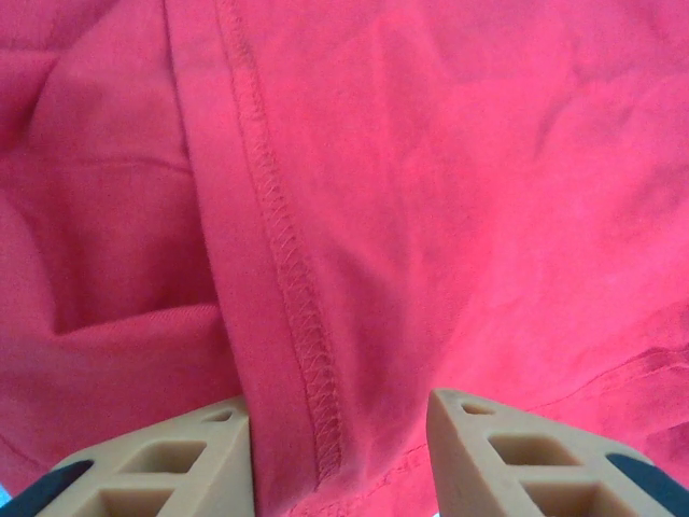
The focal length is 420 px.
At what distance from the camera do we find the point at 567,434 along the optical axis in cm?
6.9

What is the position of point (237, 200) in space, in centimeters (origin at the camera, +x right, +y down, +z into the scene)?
(-2.4, -1.3, 9.8)

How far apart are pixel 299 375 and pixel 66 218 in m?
0.071

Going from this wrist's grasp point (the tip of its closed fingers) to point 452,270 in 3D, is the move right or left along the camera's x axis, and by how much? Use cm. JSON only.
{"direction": "right", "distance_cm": 3.2}

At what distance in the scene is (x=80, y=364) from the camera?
0.307 ft

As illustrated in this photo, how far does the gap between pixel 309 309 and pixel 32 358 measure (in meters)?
0.062

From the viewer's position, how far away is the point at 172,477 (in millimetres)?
60

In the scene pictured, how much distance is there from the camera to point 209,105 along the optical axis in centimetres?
10.5

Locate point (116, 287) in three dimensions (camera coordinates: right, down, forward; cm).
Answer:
(-5.5, 0.8, 10.3)

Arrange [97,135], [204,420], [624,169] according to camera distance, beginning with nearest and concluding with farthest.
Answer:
[204,420] → [97,135] → [624,169]

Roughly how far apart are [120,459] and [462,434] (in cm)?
5.5

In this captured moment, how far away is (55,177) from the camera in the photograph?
0.342 ft

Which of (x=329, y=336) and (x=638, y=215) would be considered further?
(x=638, y=215)

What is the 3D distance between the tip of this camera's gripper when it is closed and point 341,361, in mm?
11

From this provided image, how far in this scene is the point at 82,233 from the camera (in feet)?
0.340

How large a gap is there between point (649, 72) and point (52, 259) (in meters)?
0.238

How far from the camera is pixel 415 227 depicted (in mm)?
121

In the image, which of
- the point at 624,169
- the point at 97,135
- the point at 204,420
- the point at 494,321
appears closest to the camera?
the point at 204,420

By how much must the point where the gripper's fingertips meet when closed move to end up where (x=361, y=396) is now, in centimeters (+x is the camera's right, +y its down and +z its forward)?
(0.4, 0.1, 1.0)

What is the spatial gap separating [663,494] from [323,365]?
0.198ft

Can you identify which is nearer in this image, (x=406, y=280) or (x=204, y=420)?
(x=204, y=420)

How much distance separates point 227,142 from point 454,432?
3.17 inches

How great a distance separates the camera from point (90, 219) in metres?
0.104

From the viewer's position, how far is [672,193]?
0.178 meters

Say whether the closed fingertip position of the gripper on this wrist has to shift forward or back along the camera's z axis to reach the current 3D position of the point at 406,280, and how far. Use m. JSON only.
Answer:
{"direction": "forward", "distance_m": 0.021}

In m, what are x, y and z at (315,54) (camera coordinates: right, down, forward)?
(-0.007, -0.059, 0.123)
